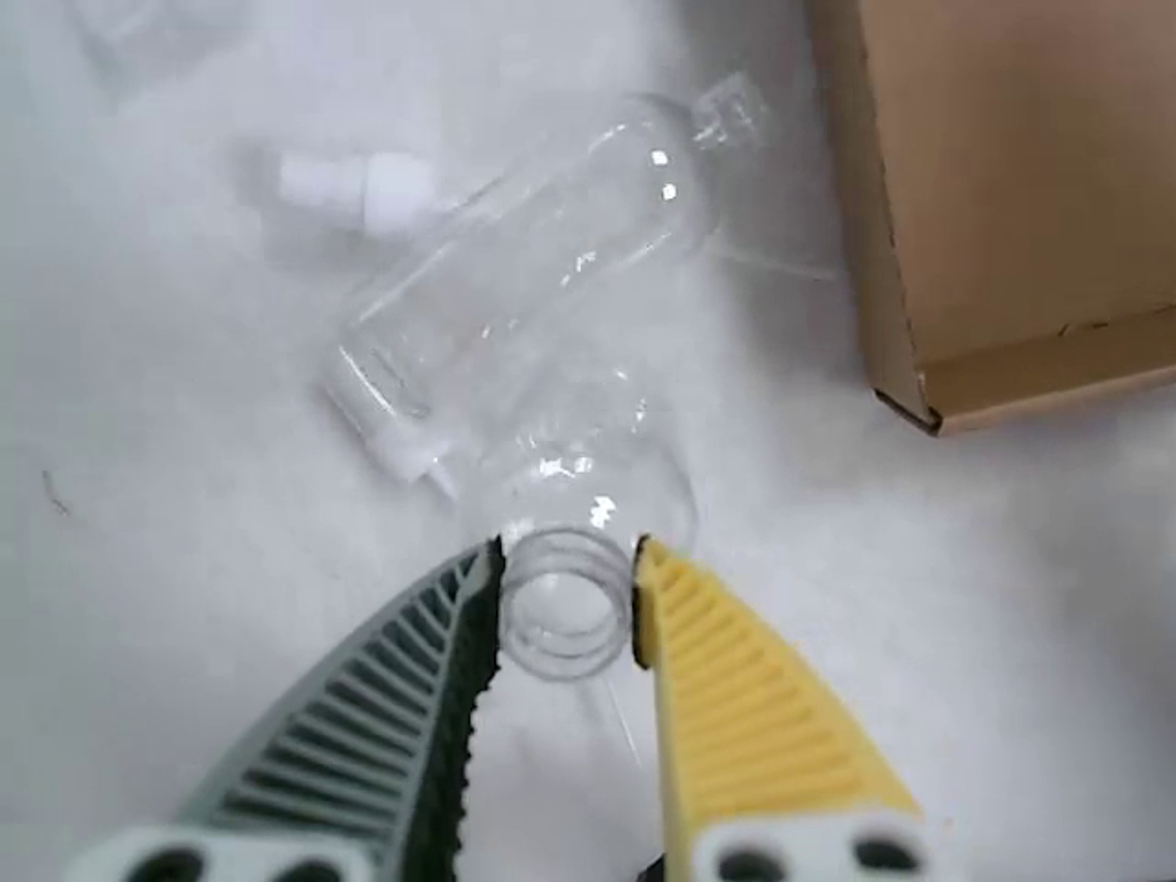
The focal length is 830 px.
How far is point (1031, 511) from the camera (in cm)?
23.3
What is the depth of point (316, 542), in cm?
24.2
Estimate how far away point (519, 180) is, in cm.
21.2
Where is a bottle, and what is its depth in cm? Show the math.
Position in the image: (614, 193)
Opposite edges: (359, 430), (736, 75)
Size in pixels = √((736 - 359)² + (430 - 75)²) = 518 px
True size ≈ 13.4 cm
Depth = focal length × true size / size in pixels = 830 × 13.4 / 518 = 21.5 cm
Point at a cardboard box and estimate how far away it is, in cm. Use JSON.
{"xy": [1002, 133], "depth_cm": 20.3}
